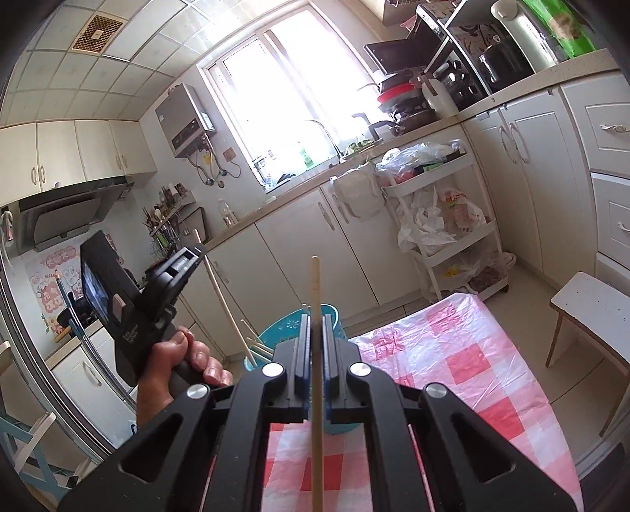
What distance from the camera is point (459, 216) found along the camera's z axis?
87.8 centimetres

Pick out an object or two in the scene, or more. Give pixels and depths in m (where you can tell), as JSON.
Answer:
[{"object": "cabinets", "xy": [299, 252], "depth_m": 1.182}, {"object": "window", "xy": [284, 79]}, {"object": "pink-and-white checked plastic cloth", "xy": [453, 362], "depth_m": 0.288}, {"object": "white tiered trolley", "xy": [441, 221], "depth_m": 0.828}, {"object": "teal perforated basket", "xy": [293, 327]}]

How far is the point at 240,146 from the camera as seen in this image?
1.559m

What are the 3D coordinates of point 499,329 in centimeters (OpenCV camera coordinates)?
(27.5, 9.8, 27.9)

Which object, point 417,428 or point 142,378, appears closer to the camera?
point 417,428

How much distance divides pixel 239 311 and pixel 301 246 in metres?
0.572

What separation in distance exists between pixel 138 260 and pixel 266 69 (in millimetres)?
1880

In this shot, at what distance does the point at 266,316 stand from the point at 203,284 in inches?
16.99

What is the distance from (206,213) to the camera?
174.0cm

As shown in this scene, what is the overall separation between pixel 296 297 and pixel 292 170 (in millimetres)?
906

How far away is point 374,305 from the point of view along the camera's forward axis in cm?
122.5

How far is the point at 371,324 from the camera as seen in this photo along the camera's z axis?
1.226 m

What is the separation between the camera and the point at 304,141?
151.7 centimetres

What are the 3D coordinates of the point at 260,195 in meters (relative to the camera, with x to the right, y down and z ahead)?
(-0.397, -0.486, 1.650)

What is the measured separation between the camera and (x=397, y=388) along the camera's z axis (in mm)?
70

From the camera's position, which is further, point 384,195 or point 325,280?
point 325,280

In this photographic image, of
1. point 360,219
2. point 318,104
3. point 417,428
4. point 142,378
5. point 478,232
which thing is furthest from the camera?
point 318,104

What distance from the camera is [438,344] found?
0.339m
